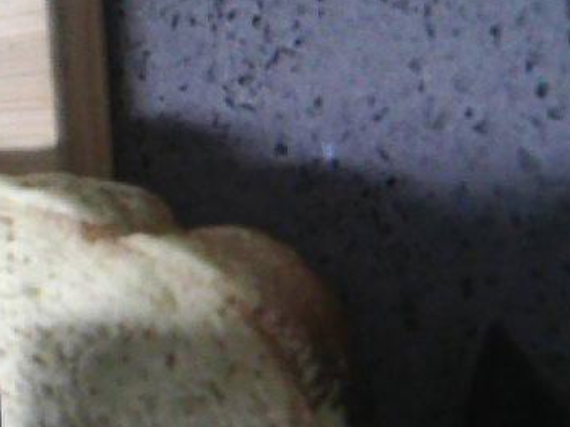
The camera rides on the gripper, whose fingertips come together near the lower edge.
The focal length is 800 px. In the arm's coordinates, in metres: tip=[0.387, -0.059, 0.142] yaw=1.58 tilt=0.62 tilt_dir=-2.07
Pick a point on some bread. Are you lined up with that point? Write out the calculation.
Bread: pixel (161, 357)
Spot straight below the gripper: (232, 424)
Error right in the image ≈ -0.012 m
Error up in the image ≈ 0.009 m
Image right, in the arm's axes = (cos(yaw), sin(yaw)) = (cos(1.58), sin(1.58)) = (-0.009, 1.000)
Image up, in the arm's axes = (-sin(yaw), cos(yaw)) = (-1.000, -0.009)
Move = error right × image right + error up × image up = -0.012 × (-0.009, 1.000) + 0.009 × (-1.000, -0.009) = (-0.009, -0.012) m
New position = tip + move = (0.387, -0.059) + (-0.009, -0.012) = (0.378, -0.071) m
Distance to move = √((-0.009)² + (-0.012)²) = 0.015 m
Lined up (within 0.02 m)? 0.015 < 0.02, so yes
